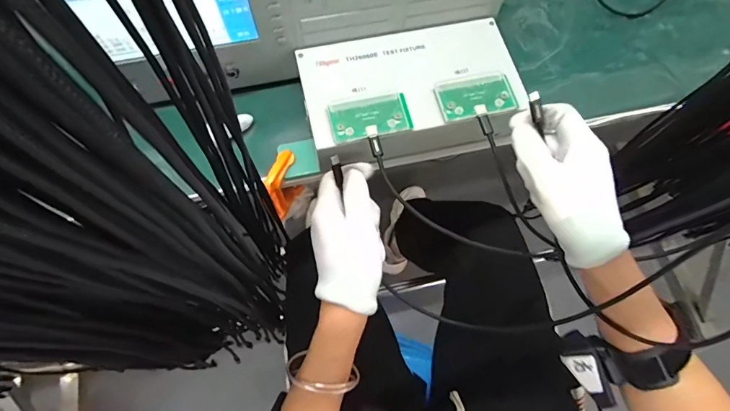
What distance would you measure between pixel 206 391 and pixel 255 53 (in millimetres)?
1416

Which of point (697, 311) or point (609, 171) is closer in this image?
point (609, 171)

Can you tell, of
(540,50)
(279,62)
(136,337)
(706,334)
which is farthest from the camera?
(706,334)

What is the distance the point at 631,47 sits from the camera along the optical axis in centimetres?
51.3

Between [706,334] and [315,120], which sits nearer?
[315,120]

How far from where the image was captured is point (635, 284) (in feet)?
1.111

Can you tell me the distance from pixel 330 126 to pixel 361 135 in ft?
0.108

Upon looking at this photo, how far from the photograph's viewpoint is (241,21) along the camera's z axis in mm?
384

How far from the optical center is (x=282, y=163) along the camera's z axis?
42.7 cm

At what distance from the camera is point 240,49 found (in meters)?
0.419

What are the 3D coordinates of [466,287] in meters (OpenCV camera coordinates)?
(0.167, 0.135, 0.681)

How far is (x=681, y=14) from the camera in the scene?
0.529 meters

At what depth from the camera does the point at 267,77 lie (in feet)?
1.487

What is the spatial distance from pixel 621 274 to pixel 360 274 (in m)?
0.214

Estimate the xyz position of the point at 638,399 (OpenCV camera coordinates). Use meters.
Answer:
(0.251, 0.179, 0.381)

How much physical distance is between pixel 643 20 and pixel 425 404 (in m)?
0.586

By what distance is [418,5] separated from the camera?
0.420 meters

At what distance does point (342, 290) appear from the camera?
13.12 inches

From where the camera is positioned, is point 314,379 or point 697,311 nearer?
point 314,379

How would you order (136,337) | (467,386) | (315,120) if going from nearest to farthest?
(315,120) < (467,386) < (136,337)

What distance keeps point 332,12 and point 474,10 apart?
15.6cm

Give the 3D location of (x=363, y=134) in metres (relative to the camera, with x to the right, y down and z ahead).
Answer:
(-0.001, -0.066, 0.387)

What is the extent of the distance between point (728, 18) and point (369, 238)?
22.13 inches
